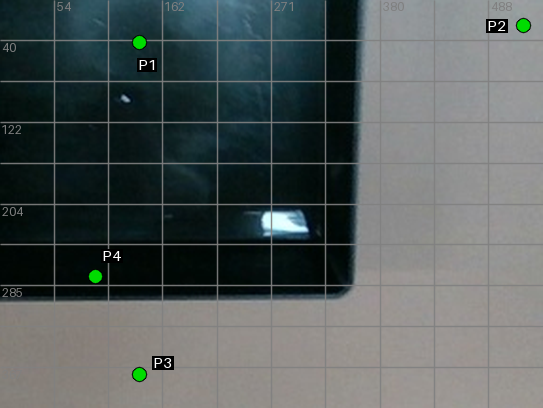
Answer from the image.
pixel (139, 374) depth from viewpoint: 608 millimetres
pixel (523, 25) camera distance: 549 millimetres
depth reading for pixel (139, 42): 533 millimetres
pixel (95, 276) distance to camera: 527 millimetres
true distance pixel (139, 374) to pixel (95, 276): 124 millimetres
